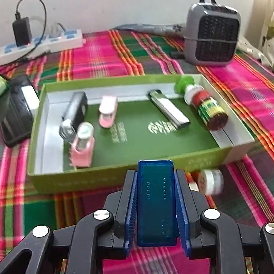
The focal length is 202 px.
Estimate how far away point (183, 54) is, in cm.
41.7
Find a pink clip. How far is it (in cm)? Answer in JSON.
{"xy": [107, 111], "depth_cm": 22.9}
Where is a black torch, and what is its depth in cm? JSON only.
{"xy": [74, 111], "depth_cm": 21.6}
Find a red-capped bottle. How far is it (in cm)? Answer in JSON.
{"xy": [208, 106], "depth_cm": 25.4}
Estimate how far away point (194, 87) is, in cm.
27.9
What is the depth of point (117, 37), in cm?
48.7
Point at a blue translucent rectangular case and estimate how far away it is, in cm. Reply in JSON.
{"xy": [156, 215], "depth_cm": 9.8}
